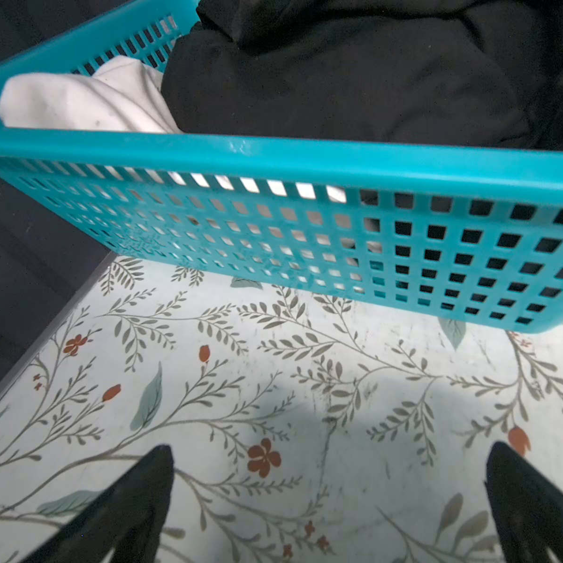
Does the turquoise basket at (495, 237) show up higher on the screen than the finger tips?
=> yes
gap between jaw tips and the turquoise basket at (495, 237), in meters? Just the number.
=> 0.081
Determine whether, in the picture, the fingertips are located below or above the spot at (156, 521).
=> above
